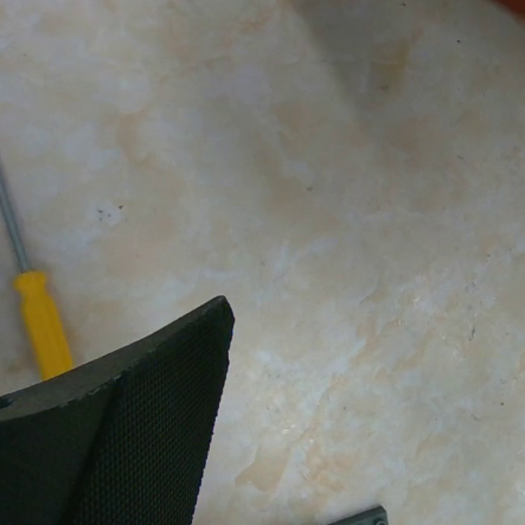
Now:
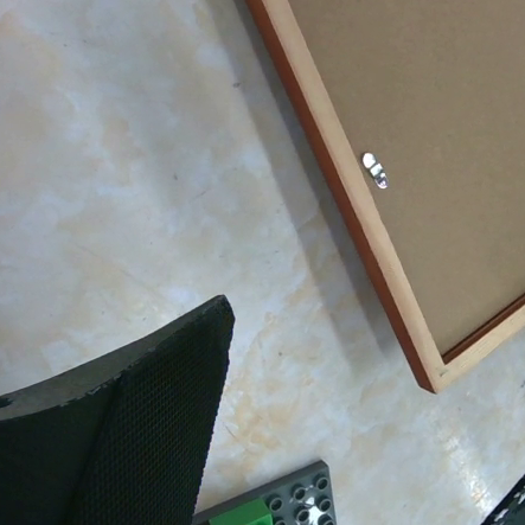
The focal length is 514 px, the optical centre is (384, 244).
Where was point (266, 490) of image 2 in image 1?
out of view
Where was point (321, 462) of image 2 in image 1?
[381, 508]
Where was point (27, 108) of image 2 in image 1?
[160, 217]
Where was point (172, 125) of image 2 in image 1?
[261, 223]
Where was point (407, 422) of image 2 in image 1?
[460, 476]
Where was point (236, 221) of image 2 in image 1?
[309, 296]
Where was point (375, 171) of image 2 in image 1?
moved
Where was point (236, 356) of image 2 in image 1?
[308, 409]
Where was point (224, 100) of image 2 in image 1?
[301, 201]
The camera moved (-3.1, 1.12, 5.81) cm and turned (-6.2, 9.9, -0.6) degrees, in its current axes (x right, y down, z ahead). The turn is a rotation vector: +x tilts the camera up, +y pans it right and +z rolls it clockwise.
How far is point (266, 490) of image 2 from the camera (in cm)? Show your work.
Match in image 1: out of view, so can't triangulate
Depth: about 32.0 cm
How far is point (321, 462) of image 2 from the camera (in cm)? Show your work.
Match in image 1: (381, 508)
Lens distortion: small
With the camera's turn undone = (381, 508) rotated by (6.2, -9.9, 0.6) degrees = (291, 444)
Disparity in x = 291 - 321 = -30 px
Pixels from centre = 291 - 384 = -93 px
Depth = (focal length * move right - pixels from centre * move ahead) / disparity = (514 * (-3.1) - (-93) * 5.81) / (-30) = (-1593.4 - (-540.33)) / (-30) = -1053.07 / (-30) = 35.1 cm
